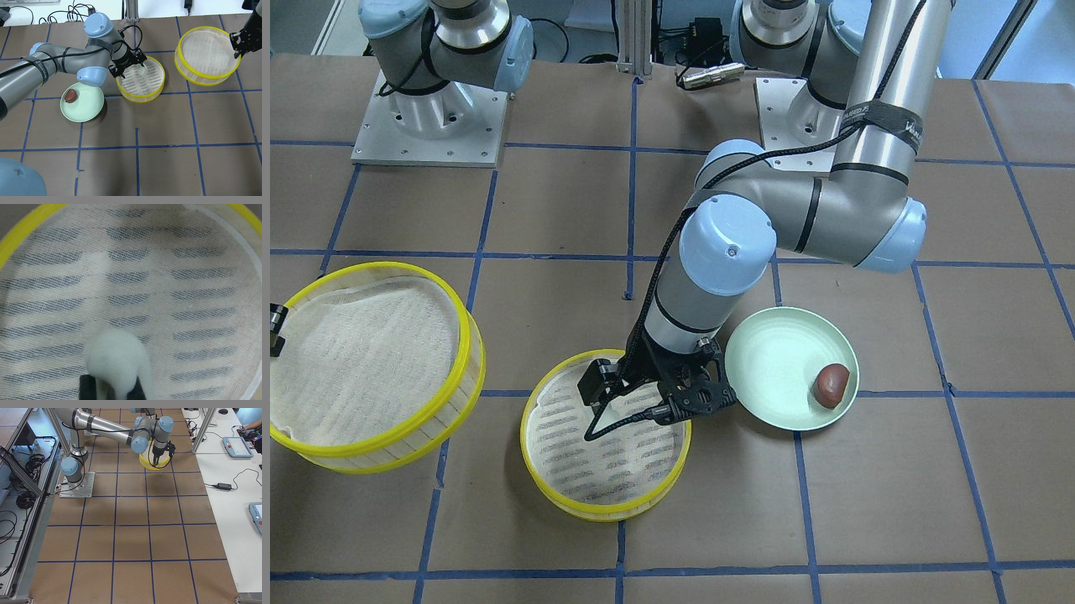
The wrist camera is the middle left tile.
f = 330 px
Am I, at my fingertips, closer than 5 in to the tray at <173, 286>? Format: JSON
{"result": true}
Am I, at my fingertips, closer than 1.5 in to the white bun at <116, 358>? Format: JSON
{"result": true}
